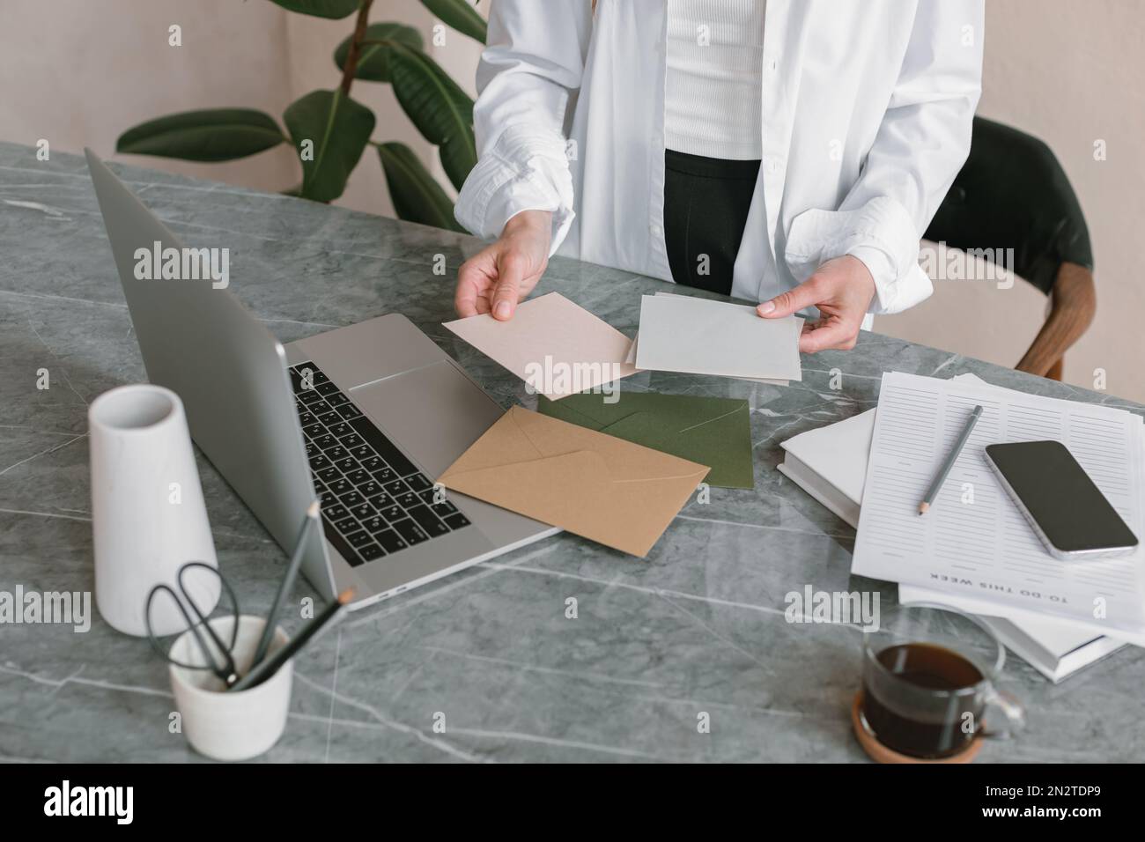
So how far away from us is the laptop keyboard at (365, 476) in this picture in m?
1.42
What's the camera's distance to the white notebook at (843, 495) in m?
1.42
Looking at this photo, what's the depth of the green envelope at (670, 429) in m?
1.52
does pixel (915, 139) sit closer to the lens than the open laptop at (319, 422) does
No
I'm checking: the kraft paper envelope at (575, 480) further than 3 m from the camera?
No
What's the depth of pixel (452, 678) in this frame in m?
1.27
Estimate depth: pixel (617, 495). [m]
1.42
